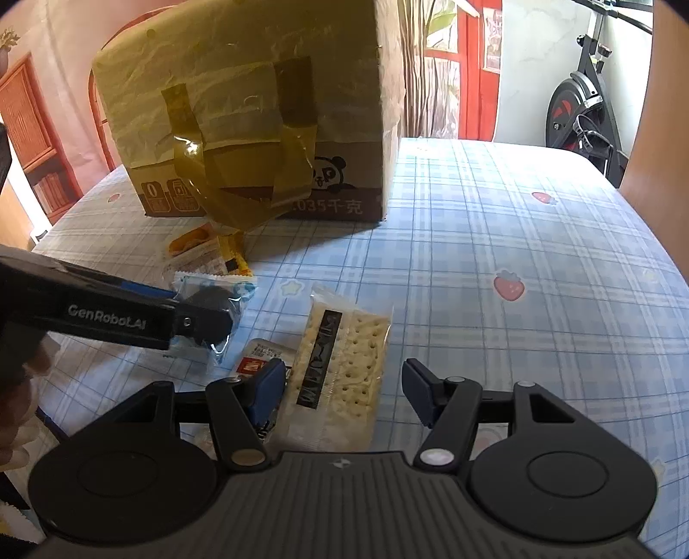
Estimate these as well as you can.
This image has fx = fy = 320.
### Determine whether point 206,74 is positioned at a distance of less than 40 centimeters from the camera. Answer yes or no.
Yes

